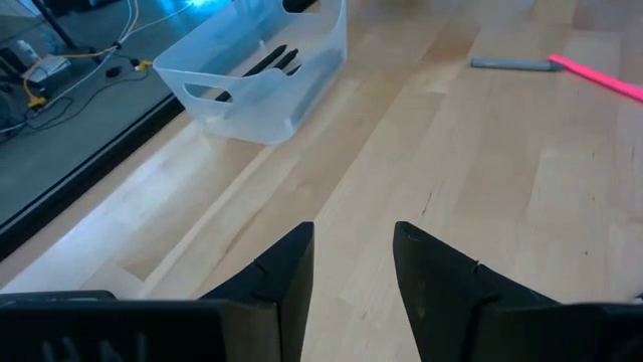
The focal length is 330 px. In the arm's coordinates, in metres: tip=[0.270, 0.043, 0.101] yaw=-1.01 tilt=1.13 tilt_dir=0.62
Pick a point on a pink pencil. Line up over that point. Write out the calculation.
Pink pencil: at (586, 71)
Spot straight below the gripper: (366, 351)
Offset right in the image ≈ 0.235 m
Offset up in the image ≈ 0.235 m
Image right, in the arm's axes = (cos(yaw), sin(yaw)) = (cos(-1.01), sin(-1.01)) = (0.532, -0.847)
Image up, in the arm's axes = (-sin(yaw), cos(yaw)) = (0.847, 0.532)
Move = offset right × image right + offset up × image up = 0.235 × (0.532, -0.847) + 0.235 × (0.847, 0.532) = (0.324, -0.074) m
Target = tip + move = (0.270, 0.043) + (0.324, -0.074) = (0.594, -0.031) m
Length of the move = √(0.324² + (-0.074)²) = 0.332 m
Lined up before the move (within 0.02 m)? 0.332 ≥ 0.02, so no
